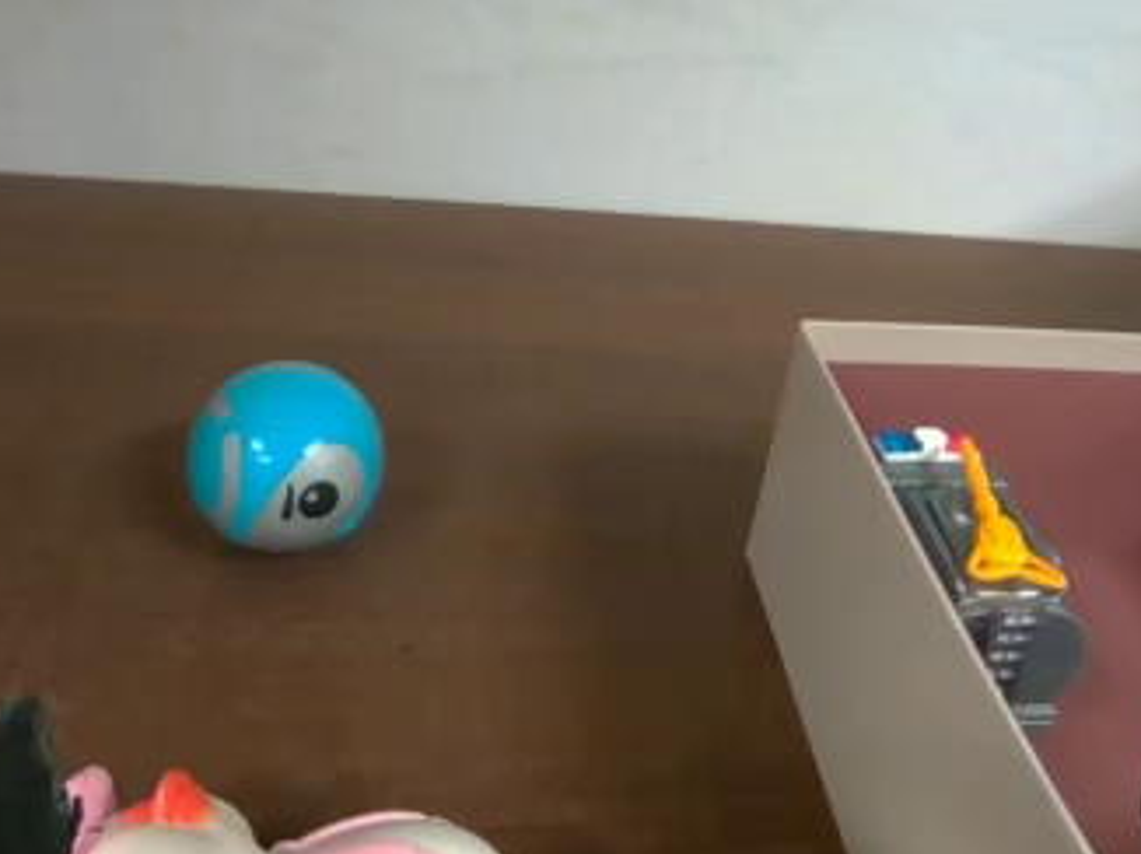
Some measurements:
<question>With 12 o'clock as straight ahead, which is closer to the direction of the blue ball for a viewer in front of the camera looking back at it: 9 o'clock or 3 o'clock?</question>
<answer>3 o'clock</answer>
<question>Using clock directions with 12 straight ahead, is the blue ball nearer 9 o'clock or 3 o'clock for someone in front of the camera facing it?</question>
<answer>3 o'clock</answer>
